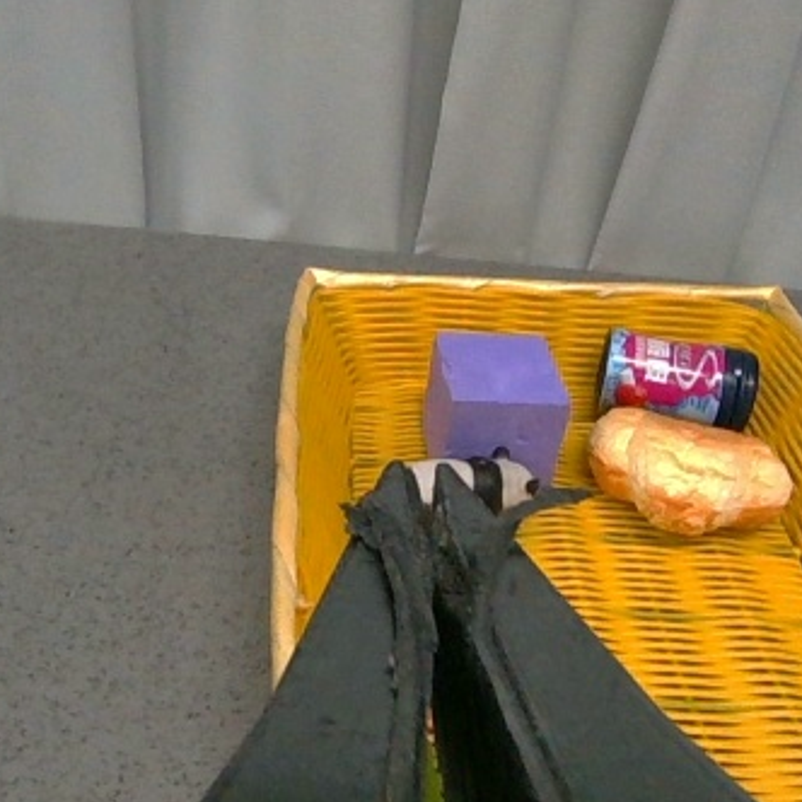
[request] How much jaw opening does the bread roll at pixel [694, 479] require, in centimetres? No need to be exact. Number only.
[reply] 5
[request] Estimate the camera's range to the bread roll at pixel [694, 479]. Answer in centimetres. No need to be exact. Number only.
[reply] 44
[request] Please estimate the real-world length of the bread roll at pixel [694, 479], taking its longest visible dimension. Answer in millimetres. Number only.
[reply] 92
